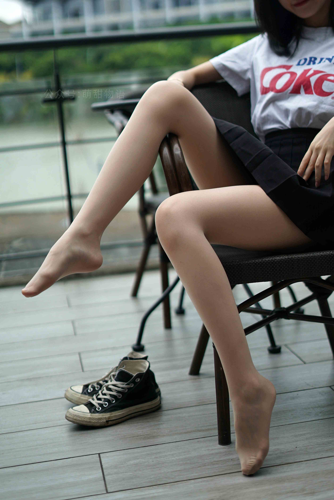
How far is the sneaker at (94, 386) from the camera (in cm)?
194.2
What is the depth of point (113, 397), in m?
1.80
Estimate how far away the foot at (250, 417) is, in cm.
155.2
